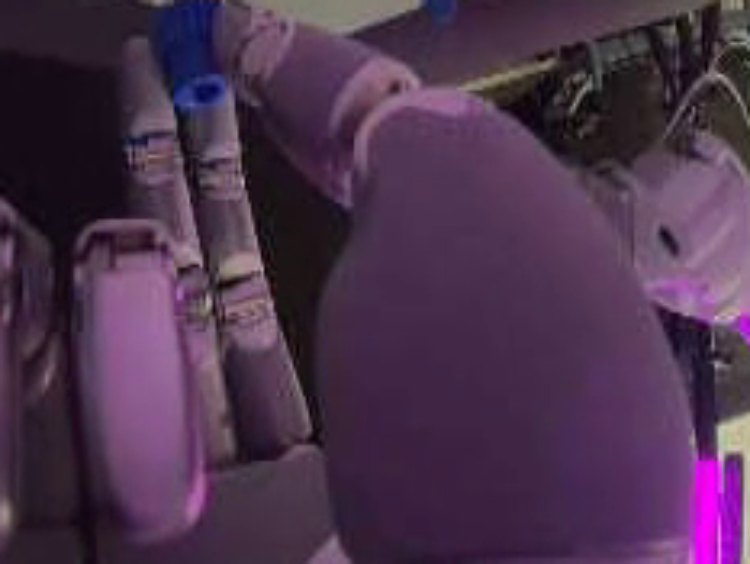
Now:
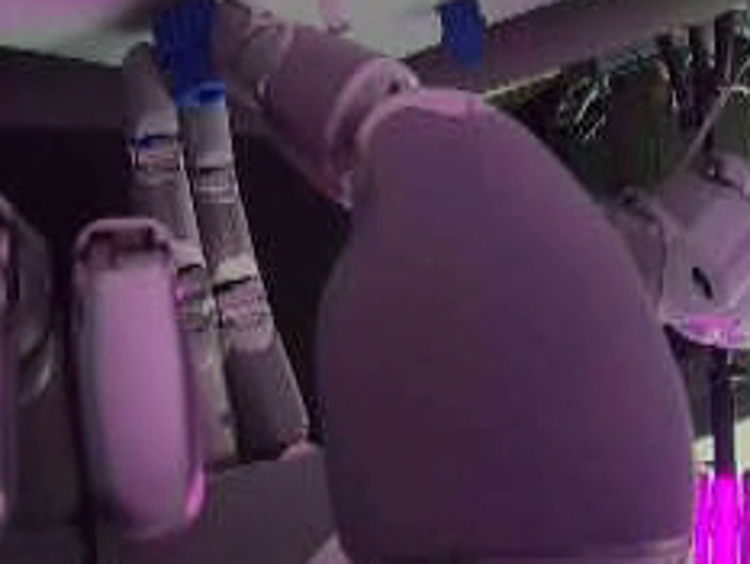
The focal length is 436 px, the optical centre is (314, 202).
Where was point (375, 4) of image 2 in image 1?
out of view
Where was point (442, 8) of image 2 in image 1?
out of view
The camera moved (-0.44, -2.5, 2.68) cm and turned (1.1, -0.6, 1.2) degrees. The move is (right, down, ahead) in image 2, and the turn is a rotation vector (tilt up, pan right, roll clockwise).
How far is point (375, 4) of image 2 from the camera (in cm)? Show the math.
In image 1: out of view, so can't triangulate
Depth ~ 16.8 cm
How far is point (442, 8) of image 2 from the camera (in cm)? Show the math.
In image 1: out of view, so can't triangulate
Depth ~ 18.9 cm
